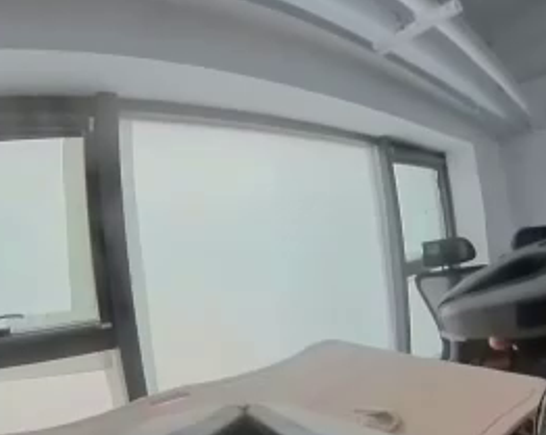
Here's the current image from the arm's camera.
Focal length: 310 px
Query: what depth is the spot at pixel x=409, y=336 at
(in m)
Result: The depth of the spot at pixel x=409, y=336 is 1.933 meters.
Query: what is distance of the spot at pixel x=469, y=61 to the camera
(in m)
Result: The z-distance from the camera to the spot at pixel x=469, y=61 is 1.861 meters.
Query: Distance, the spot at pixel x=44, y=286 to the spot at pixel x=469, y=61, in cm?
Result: The segment joining the spot at pixel x=44, y=286 and the spot at pixel x=469, y=61 has a length of 265.8 centimeters.
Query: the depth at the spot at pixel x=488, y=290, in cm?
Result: The z-distance from the camera to the spot at pixel x=488, y=290 is 19.9 centimeters.
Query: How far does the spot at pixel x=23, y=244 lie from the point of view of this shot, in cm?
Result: The distance from the camera to the spot at pixel x=23, y=244 is 90.7 centimeters.
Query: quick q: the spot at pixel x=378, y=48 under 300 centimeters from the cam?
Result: Yes.
